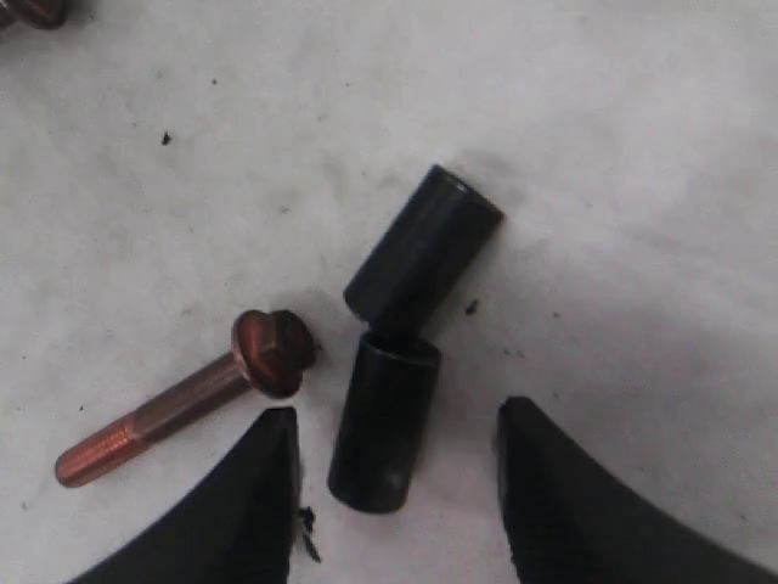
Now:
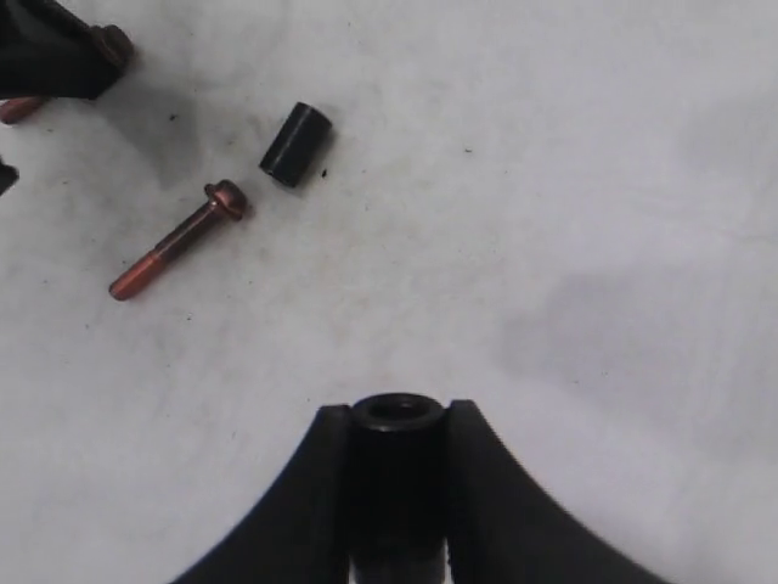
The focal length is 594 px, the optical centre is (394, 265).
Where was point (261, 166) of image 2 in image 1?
[349, 300]
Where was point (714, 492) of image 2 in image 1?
out of view
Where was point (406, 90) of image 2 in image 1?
[681, 153]
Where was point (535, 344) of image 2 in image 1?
out of view
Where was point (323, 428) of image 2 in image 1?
on the gripper
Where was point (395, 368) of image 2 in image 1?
out of view
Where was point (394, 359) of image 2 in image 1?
out of view
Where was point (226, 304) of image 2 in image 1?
hidden
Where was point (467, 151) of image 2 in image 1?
out of view
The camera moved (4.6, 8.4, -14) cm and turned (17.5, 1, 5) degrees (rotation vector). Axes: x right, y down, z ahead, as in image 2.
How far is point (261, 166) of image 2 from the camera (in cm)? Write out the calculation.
Match in image 1: (349, 300)
Lens distortion: small
Corrected for the turn = (349, 300) rotated by (-17.5, -1, -5) degrees = (347, 496)
Disparity in y = 496 - 166 = 330 px
Pixels from centre = 496 - 265 = 231 px
Depth = (focal length * move down - pixels from centre * move ahead) / disparity = (594 * 8.4 - 231 * (-14)) / 330 = (4989.6 - (-3234)) / 330 = 8223.6 / 330 = 24.9 cm
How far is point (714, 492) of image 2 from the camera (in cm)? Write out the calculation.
Match in image 1: out of view, so can't triangulate
Depth by eye ~ 22.0 cm
